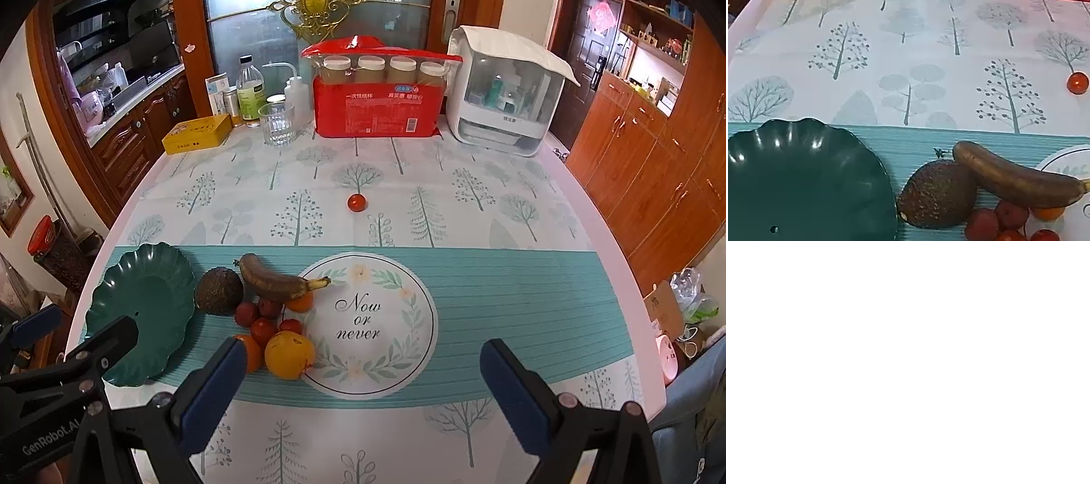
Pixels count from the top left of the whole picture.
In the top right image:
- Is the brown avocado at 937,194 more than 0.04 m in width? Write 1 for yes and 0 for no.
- 1
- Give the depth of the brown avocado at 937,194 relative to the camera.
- 0.297 m.
